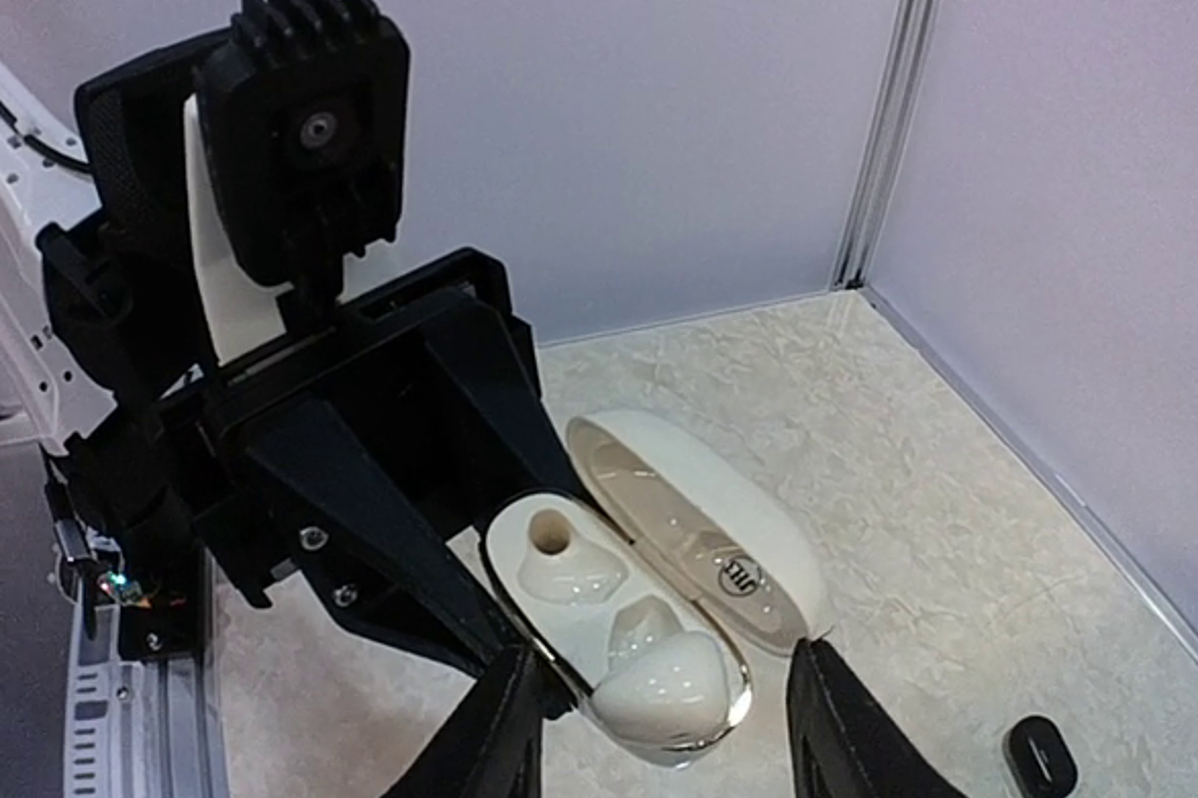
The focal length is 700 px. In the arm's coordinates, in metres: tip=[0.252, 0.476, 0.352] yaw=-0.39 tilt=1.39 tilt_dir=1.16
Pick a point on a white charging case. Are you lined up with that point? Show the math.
White charging case: at (696, 560)
Spot straight below the gripper: (664, 676)
Error right in the picture ≈ 0.005 m
Error up in the picture ≈ 0.019 m
Picture right, in the arm's axes = (cos(yaw), sin(yaw)) = (cos(-0.39), sin(-0.39)) = (0.925, -0.380)
Picture up, in the arm's axes = (-sin(yaw), cos(yaw)) = (0.380, 0.925)
Move = error right × picture right + error up × picture up = 0.005 × (0.925, -0.380) + 0.019 × (0.380, 0.925) = (0.012, 0.016) m
New position = tip + move = (0.252, 0.476) + (0.012, 0.016) = (0.264, 0.492) m
Distance to move = √(0.012² + 0.016²) = 0.02000 m
Lined up (within 0.02 m)? 0.02000 ≥ 0.02, so no
